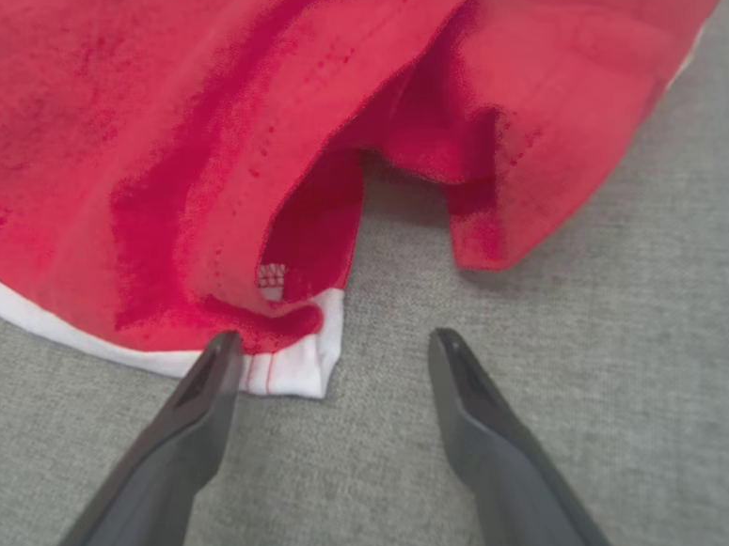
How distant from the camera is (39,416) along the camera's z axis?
0.114 meters

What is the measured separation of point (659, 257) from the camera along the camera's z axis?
9.7cm

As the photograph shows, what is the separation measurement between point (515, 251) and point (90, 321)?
4.01 inches

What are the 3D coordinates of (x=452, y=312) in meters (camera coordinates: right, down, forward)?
(0.019, 0.009, 0.100)

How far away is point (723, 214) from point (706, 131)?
26mm

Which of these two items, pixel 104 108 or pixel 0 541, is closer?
pixel 0 541

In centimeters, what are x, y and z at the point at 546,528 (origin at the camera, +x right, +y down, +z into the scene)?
(2.4, 3.4, 6.1)

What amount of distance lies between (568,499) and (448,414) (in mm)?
23

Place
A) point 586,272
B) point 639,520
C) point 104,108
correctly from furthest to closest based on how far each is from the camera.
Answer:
point 104,108
point 586,272
point 639,520

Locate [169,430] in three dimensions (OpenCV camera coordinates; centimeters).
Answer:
(-3.2, 2.6, 7.3)

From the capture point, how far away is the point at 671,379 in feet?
0.278

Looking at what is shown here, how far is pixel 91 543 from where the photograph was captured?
0.178 feet

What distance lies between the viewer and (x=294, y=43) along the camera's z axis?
100 mm

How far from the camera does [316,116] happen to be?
90 millimetres

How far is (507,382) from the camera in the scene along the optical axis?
0.297ft

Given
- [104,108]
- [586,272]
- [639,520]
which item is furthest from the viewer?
[104,108]

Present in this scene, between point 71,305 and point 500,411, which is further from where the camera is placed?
point 71,305

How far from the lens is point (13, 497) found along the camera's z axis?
4.06 inches

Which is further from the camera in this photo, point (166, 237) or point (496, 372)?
point (166, 237)

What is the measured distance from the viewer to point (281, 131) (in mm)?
92

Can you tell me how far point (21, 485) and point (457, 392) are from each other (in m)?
0.108

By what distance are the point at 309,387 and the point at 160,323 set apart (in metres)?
0.044

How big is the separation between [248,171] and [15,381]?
0.095 metres
